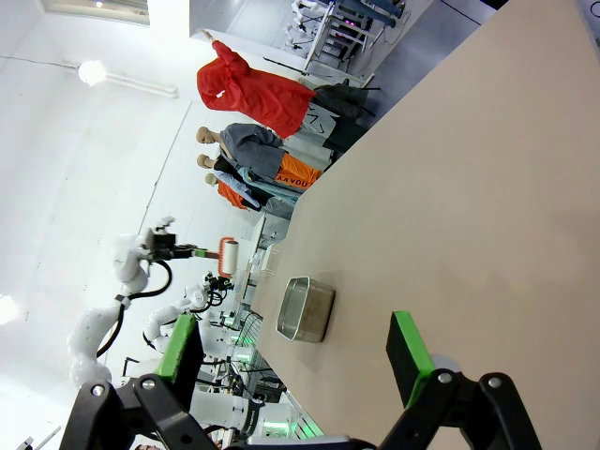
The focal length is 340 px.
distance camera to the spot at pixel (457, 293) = 31 centimeters
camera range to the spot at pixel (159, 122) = 370 centimeters
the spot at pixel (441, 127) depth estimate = 43 centimeters
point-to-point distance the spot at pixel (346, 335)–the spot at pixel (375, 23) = 423 centimeters
